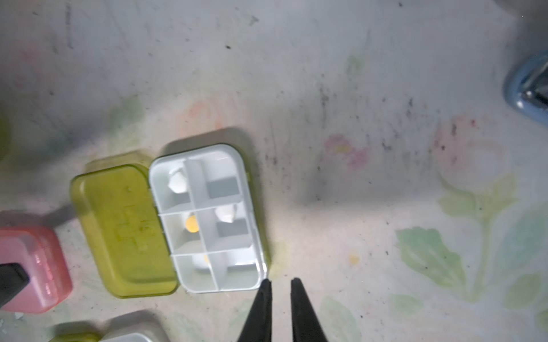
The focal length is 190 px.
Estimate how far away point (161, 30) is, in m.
0.125
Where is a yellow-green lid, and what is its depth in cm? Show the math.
Position in the image: (111, 196)
Edges: (105, 169), (139, 296)
Size in the image = sqrt((139 - 105)^2 + (296 - 169)^2) = 131 px
Actual size: about 10.7 cm
Depth = focal length * actual size / size in the image = 190 * 10.7 / 131 = 15.5 cm
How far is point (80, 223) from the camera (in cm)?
16.7
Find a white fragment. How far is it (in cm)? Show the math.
Position in the image: (177, 184)
Edges: (177, 171), (177, 193)
Size in the image = 193 - 171 = 22 px
Actual size: about 1.6 cm
Depth = focal length * actual size / size in the image = 190 * 1.6 / 22 = 13.8 cm
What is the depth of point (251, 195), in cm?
13.7
